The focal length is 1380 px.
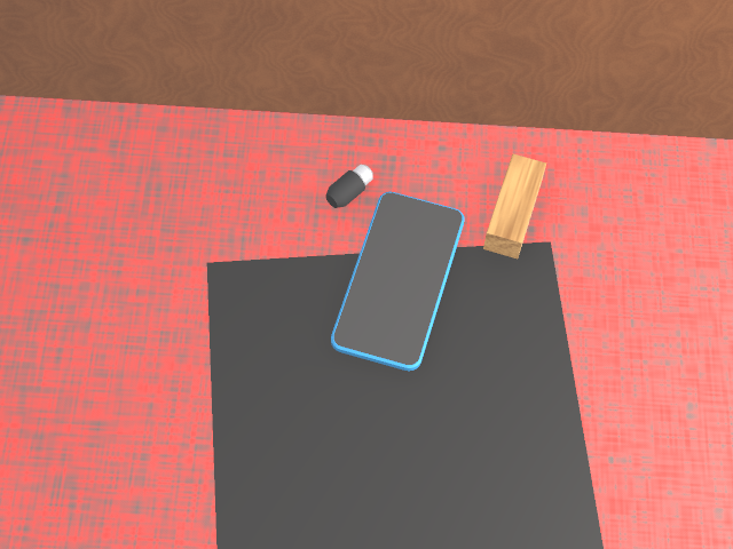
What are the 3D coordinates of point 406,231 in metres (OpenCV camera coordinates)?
(0.032, -0.035, 1.122)

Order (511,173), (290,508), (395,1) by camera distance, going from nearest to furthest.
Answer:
(290,508) → (511,173) → (395,1)

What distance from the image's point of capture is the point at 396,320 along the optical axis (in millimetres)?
1083

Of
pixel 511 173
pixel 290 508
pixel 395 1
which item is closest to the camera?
pixel 290 508

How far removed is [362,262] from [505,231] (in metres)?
0.117

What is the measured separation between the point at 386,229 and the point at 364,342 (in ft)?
0.342

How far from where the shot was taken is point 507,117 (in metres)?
1.603

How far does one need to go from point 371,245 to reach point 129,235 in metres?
0.197

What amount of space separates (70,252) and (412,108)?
1.939 feet

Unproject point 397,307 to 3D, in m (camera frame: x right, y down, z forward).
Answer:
(0.025, 0.026, 1.089)

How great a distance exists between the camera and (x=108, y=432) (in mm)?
1041

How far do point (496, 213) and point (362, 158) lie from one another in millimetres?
131

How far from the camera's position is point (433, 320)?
1.085 m

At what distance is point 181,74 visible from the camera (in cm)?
156.5

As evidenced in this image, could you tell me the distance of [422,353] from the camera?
1.070m

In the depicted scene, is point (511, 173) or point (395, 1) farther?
point (395, 1)

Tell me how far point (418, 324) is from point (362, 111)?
57.6 centimetres

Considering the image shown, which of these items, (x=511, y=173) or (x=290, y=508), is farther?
(x=511, y=173)

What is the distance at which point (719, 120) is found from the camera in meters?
1.586

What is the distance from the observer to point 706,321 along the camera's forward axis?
1100 mm

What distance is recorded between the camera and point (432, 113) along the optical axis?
5.265 feet

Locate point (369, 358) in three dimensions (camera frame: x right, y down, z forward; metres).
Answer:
(0.002, 0.065, 1.070)
